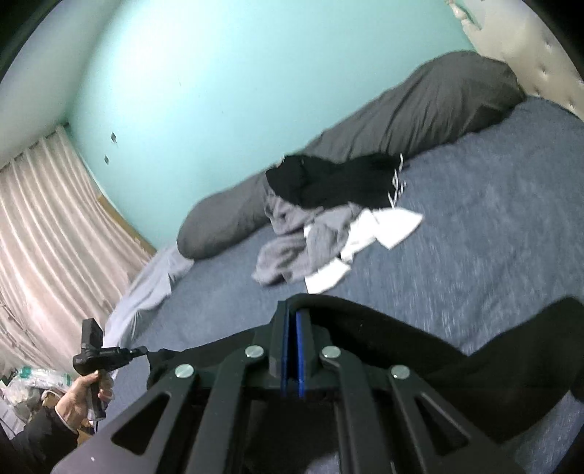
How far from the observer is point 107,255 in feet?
4.861

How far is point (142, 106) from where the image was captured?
3.265 feet

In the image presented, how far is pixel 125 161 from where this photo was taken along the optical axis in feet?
4.230

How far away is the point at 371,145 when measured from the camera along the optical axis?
64.4 centimetres

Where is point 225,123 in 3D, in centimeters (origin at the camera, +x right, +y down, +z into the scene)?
(-34.8, -68.5, 100.7)

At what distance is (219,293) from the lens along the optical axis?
768mm

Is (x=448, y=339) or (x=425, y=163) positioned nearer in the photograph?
(x=448, y=339)

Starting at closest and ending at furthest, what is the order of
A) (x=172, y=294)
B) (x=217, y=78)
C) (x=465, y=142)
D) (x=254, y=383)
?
(x=254, y=383)
(x=465, y=142)
(x=217, y=78)
(x=172, y=294)

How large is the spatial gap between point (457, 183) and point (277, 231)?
605mm

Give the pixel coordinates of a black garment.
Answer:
[419, 346]

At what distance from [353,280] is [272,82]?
0.959 m

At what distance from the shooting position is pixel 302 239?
0.590m

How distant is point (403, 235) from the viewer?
1.378 ft

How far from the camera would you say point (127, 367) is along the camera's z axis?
0.748 m

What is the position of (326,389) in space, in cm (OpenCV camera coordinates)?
(1.2, 4.6, 6.6)

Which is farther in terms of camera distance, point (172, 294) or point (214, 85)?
point (172, 294)

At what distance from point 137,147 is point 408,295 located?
1747mm

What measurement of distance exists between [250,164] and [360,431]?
1.226 metres
